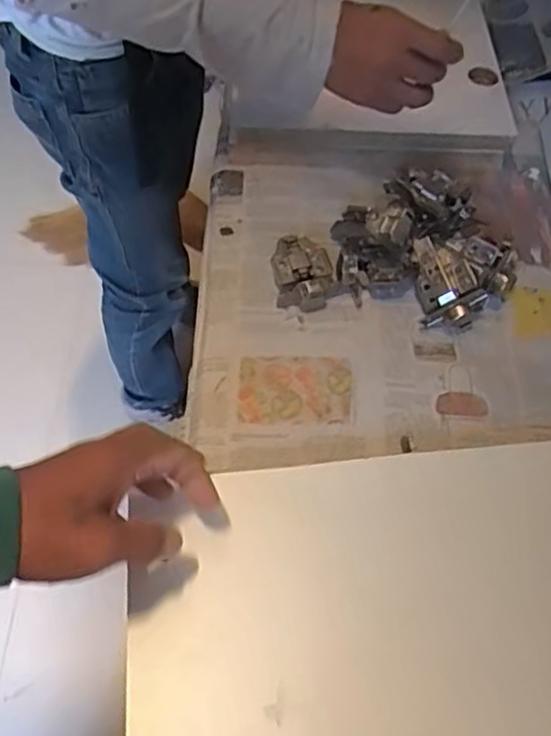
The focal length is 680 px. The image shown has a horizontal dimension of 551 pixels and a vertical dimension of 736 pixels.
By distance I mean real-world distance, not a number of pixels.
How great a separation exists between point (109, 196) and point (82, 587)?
69.0 cm

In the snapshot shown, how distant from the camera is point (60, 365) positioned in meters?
1.849

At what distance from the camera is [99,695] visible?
112.9 cm

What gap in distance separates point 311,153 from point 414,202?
14.1cm

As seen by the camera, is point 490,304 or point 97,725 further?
point 97,725

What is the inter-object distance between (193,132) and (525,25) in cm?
48.3

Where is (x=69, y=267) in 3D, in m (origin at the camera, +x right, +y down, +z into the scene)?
(-0.492, -0.241, 1.627)

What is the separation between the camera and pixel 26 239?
1.681 m

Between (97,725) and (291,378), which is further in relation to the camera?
(97,725)

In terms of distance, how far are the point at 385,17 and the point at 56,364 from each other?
147.9cm

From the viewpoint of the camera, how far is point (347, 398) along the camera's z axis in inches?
22.81

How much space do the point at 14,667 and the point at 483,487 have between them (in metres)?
0.941

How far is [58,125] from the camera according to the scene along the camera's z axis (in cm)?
79.5

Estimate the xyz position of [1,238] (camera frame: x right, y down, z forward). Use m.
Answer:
(-0.699, -0.331, 1.734)

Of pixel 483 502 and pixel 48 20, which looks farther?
pixel 48 20

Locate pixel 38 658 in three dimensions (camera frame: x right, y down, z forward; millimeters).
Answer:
(-396, 483, 1156)

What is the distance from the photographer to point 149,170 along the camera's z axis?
32.01 inches

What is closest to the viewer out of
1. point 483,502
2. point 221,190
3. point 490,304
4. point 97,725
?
point 483,502

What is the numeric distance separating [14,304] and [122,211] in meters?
1.011

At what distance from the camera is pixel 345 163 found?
0.727 meters

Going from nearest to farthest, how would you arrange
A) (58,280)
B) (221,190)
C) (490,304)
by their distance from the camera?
(490,304) < (221,190) < (58,280)

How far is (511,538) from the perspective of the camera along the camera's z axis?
54.7 cm

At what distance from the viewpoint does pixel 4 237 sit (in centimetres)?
173.8
